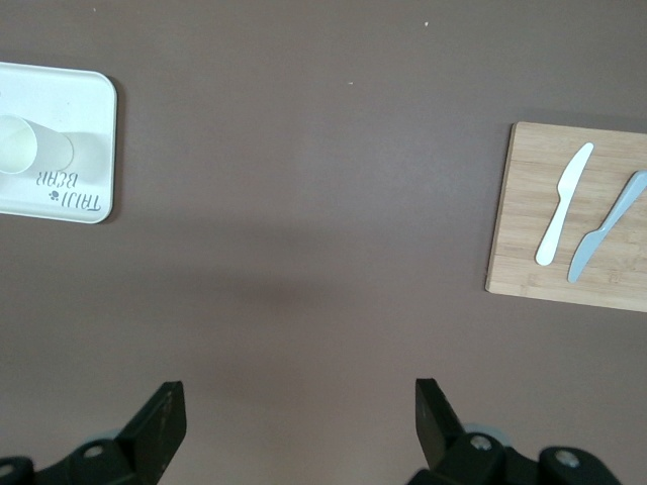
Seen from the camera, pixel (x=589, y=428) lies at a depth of 578 mm.
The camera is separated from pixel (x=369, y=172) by 558 mm.
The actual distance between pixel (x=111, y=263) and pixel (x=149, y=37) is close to 339 mm.
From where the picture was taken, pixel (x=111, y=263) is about 602 mm away.
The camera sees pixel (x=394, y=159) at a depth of 553 mm.
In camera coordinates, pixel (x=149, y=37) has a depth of 557 mm.
